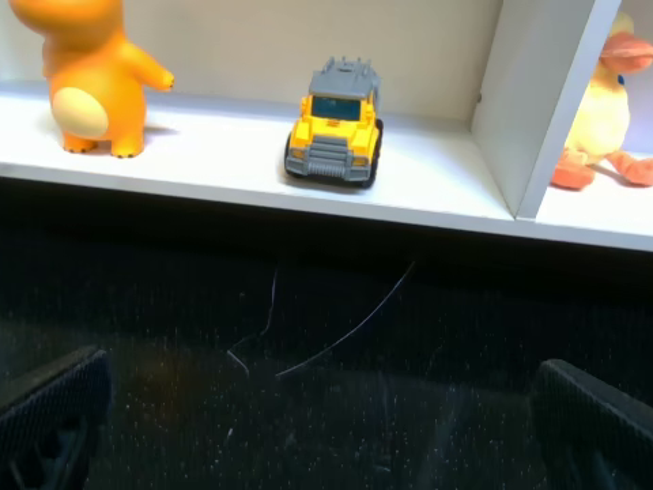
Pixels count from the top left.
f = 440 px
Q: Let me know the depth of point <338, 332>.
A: Its depth is about 32.0 centimetres.
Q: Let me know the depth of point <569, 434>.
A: Its depth is about 8.7 centimetres.
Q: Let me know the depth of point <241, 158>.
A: Its depth is about 34.0 centimetres.
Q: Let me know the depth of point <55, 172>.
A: Its depth is about 30.8 centimetres.
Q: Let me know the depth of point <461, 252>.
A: Its depth is about 41.9 centimetres.
